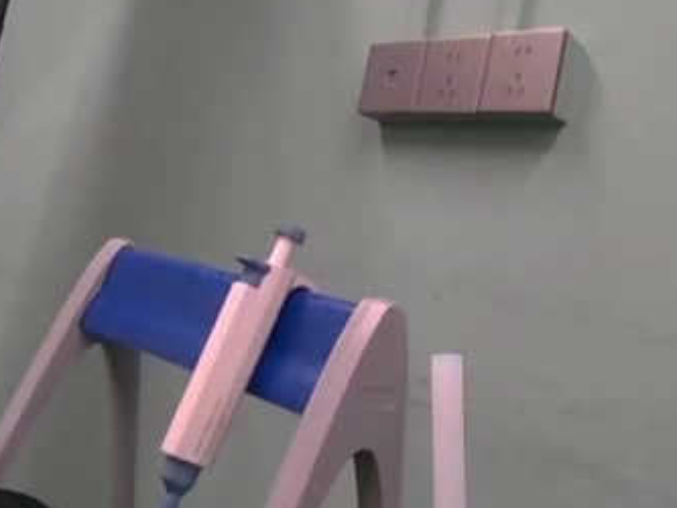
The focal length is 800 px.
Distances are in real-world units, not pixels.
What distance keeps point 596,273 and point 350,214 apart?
33.7 centimetres

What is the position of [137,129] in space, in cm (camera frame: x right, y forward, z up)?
(-33.3, 136.6, 20.8)

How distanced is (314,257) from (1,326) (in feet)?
2.79

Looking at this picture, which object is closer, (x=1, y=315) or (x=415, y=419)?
(x=415, y=419)

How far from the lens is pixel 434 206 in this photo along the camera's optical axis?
0.90 m

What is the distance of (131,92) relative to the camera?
4.588 ft

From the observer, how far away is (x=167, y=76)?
1.33m

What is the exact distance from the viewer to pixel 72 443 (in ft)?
4.40

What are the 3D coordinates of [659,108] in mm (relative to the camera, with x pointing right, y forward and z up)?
(301, 730, 136)

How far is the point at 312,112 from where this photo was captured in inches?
42.08

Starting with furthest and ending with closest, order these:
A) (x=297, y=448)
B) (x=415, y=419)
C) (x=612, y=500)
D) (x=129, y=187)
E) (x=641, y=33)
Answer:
1. (x=129, y=187)
2. (x=415, y=419)
3. (x=641, y=33)
4. (x=612, y=500)
5. (x=297, y=448)

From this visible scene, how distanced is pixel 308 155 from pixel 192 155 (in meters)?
0.26

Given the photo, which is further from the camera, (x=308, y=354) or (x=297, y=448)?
(x=308, y=354)

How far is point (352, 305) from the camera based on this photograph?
44.7 centimetres

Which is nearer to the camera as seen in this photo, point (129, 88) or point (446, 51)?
point (446, 51)

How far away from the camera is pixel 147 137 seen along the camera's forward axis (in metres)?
1.34

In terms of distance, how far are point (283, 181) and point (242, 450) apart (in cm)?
35.6

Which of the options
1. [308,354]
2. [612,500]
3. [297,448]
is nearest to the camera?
[297,448]

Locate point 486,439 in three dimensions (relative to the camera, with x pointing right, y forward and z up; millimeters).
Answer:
(150, 795, -188)

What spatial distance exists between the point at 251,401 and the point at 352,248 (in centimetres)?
25.1

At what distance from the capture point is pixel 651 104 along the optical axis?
0.73 meters

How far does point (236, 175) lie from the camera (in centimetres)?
115.3

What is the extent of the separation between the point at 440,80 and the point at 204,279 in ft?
1.46
